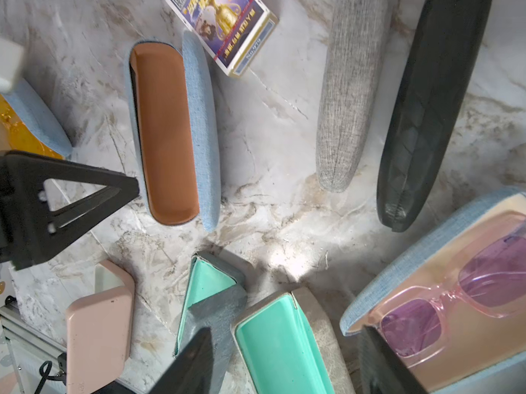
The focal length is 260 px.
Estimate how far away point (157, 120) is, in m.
0.23
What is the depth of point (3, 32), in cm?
35.0
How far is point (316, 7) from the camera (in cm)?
20.6
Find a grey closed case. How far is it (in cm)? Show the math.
Pixel: (354, 87)
Opposite edges: (324, 73), (378, 82)
Size in pixels = √((378 - 324)² + (82 - 73)²) = 55 px
Physical size ≈ 3.3 cm
Depth = focal length · physical size / size in pixels = 260 · 3.3 / 55 = 15.6 cm
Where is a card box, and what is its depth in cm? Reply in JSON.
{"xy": [223, 19], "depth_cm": 21.6}
